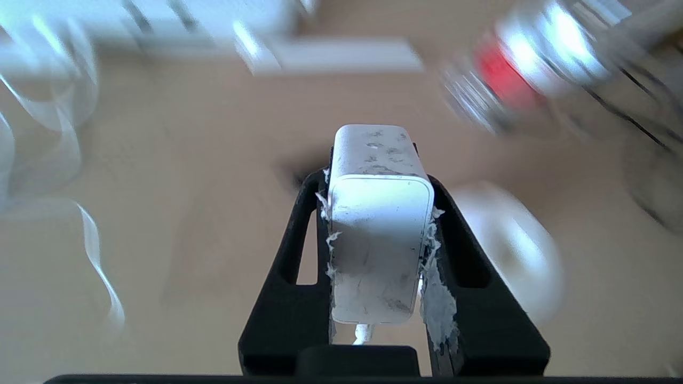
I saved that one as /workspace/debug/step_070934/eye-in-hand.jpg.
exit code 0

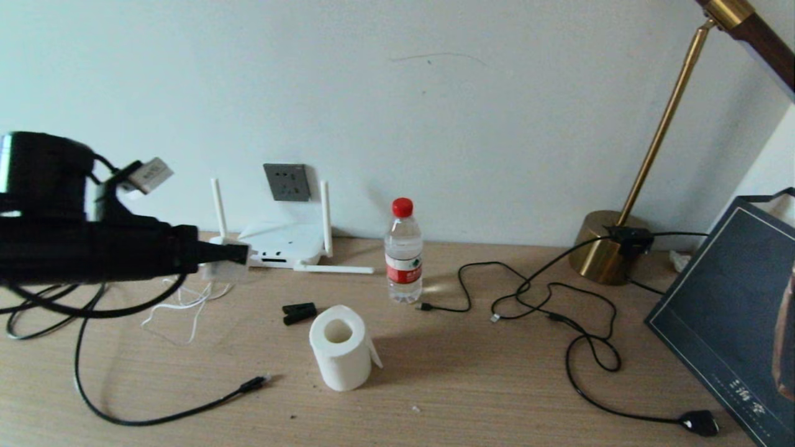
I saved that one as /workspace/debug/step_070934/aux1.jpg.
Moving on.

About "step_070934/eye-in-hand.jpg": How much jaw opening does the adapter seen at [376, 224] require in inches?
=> roughly 1.2 in
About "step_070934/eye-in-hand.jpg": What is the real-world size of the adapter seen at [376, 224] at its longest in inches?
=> roughly 2.8 in
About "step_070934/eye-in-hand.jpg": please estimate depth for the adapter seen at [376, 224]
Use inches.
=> roughly 4.0 in
